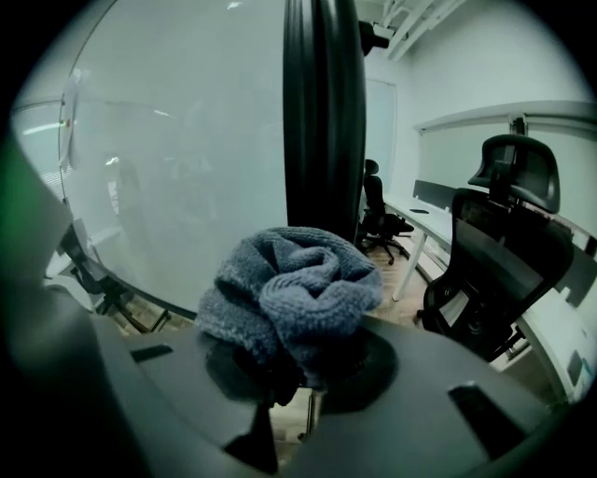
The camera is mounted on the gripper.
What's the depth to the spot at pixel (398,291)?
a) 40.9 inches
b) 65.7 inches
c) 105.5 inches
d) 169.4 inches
a)
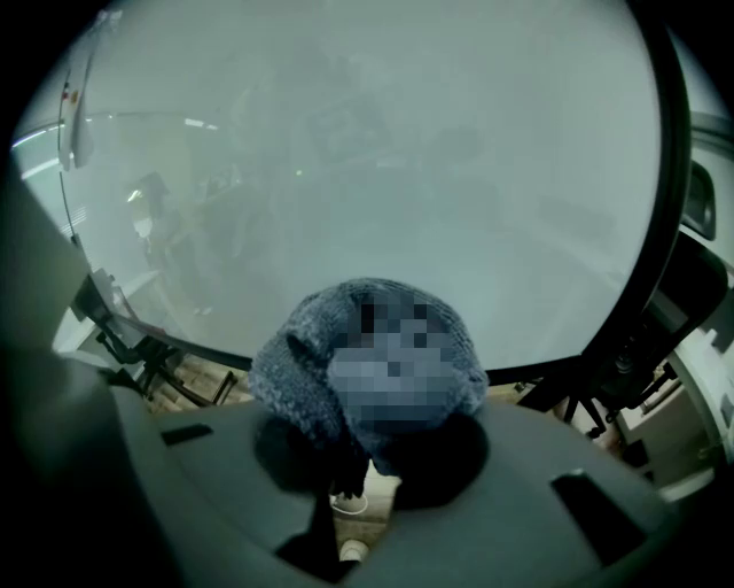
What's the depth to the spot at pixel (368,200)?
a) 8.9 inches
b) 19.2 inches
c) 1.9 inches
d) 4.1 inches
a)
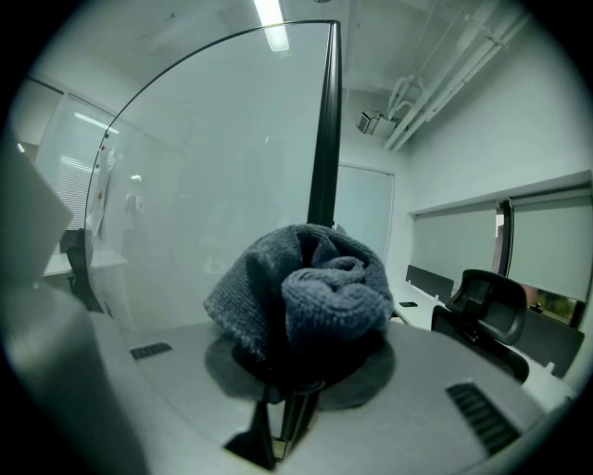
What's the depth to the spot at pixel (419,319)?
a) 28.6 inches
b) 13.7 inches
a)
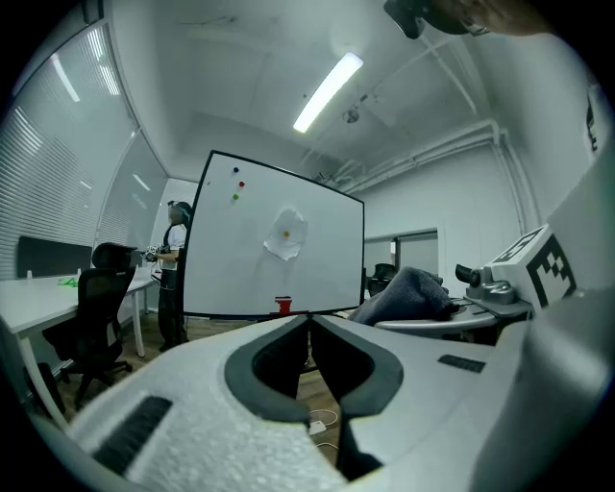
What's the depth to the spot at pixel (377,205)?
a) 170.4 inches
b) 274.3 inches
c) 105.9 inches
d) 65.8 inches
c)
